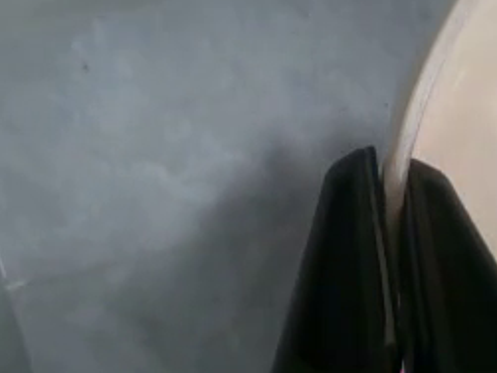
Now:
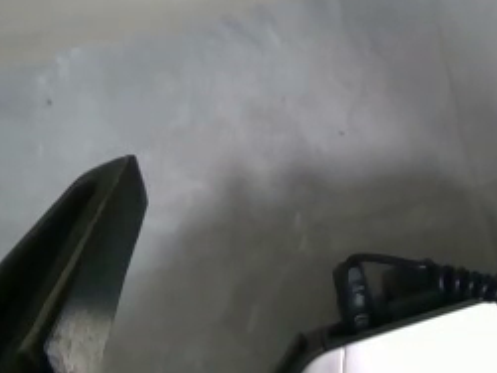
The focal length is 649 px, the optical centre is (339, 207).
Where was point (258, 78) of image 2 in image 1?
[300, 45]
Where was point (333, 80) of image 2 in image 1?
[378, 48]
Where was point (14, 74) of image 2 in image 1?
[49, 38]
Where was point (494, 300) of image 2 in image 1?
out of view
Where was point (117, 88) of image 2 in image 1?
[154, 53]
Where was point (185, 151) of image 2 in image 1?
[223, 121]
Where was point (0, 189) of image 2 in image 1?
[36, 156]
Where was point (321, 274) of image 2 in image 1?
hidden
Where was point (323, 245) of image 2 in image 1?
hidden
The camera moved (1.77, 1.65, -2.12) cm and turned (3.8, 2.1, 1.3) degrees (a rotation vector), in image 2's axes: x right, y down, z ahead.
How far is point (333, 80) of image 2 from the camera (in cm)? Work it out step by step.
Same point in image 1: (378, 48)
Lens distortion: small
Without the rotation = (378, 48) rotated by (-3.8, -2.1, -1.3) degrees = (351, 93)
Shift in x = 351 − 333 = 18 px
Pixels from centre = 351 − 339 = 12 px
Depth = (focal length × move right − pixels from centre × move ahead) / shift = (649 × 1.77 − 12 × (-2.12)) / 18 = (1148.73 − (-25.44)) / 18 = 1174.17 / 18 = 65.2 cm
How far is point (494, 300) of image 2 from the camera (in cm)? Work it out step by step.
Same point in image 1: out of view, so can't triangulate
Estimated depth ≈ 45.0 cm
